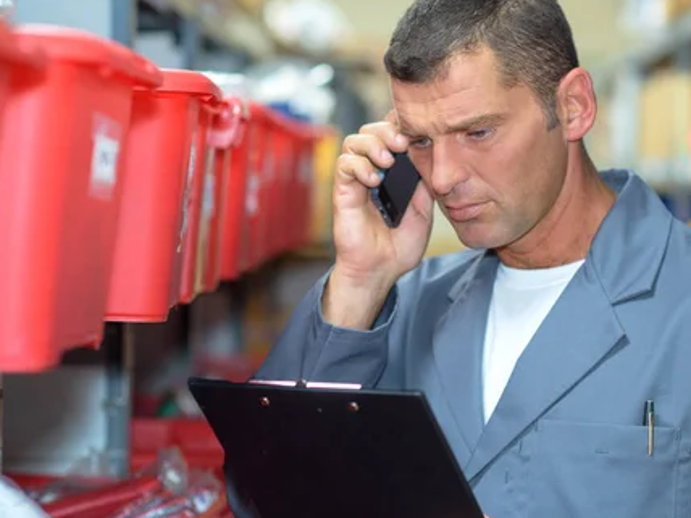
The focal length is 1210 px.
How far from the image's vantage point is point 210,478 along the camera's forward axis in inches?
87.3

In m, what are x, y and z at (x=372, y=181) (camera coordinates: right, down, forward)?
(0.04, -0.12, 1.85)

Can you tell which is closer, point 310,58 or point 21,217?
point 21,217

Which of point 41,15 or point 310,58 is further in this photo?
point 310,58

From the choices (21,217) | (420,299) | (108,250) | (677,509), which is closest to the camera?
(21,217)

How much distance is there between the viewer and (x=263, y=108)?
241cm

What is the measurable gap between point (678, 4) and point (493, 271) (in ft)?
12.3

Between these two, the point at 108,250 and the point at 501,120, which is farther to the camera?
the point at 501,120

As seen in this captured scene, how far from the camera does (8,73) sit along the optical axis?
98cm

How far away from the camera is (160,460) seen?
7.23 ft

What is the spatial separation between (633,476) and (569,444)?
0.10 metres

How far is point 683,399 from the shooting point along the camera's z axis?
5.42 ft

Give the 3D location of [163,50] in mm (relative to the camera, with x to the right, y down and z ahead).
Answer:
(-427, -490, 2876)

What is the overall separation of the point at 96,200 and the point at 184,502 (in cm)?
104

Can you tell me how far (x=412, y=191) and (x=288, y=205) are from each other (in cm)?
114

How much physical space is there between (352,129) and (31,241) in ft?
14.3

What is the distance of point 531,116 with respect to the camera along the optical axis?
1.71m

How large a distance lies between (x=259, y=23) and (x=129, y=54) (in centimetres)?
390

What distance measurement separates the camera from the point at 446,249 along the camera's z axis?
5.43 metres

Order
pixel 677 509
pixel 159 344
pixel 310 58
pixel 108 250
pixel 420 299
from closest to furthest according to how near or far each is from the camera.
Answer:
pixel 108 250 → pixel 677 509 → pixel 420 299 → pixel 159 344 → pixel 310 58

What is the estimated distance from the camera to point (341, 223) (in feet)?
6.23

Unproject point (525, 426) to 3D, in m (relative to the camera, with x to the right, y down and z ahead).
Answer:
(0.26, 0.24, 1.73)

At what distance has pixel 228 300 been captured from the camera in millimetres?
4446
